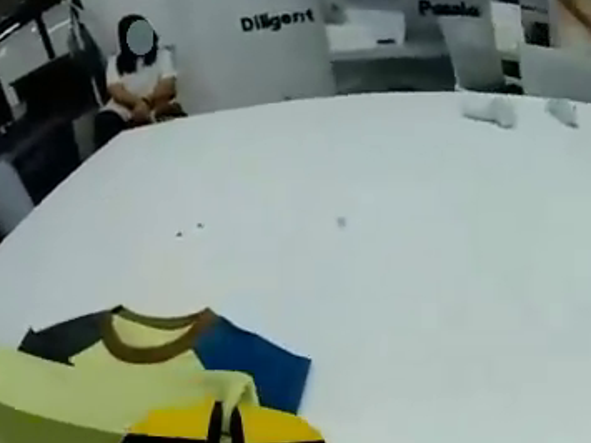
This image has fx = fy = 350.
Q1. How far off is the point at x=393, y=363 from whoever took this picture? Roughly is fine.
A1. 0.28 m.

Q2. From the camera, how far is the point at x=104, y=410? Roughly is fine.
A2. 0.11 m.

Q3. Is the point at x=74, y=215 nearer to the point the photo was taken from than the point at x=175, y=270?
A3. No.

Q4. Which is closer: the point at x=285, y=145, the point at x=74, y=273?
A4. The point at x=74, y=273.

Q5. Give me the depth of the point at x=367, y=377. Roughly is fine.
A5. 0.28 m.

